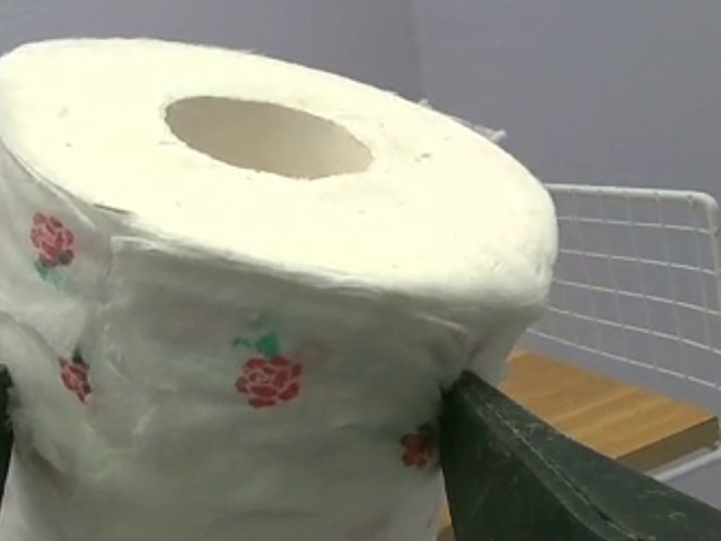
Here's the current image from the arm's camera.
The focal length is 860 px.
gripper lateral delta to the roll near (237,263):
Right 3 mm
